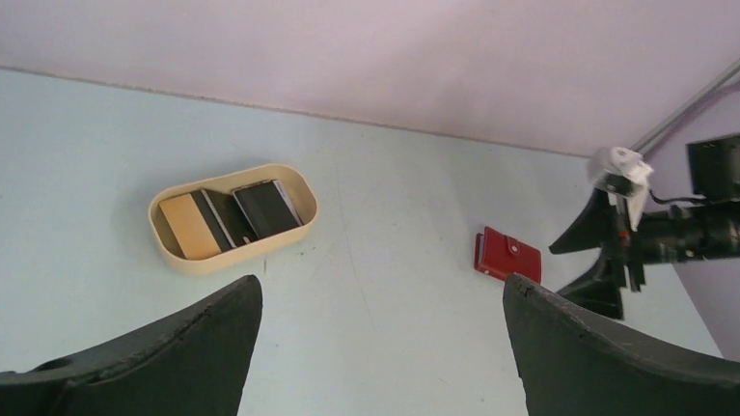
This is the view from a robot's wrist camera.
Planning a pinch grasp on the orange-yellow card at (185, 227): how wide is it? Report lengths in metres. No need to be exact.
Looks like 0.03m.
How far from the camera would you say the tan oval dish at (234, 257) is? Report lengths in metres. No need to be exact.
Depth: 0.47m.
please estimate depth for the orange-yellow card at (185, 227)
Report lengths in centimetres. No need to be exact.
Looks like 45cm.
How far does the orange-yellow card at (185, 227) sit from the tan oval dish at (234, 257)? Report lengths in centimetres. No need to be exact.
About 6cm, straight-line.
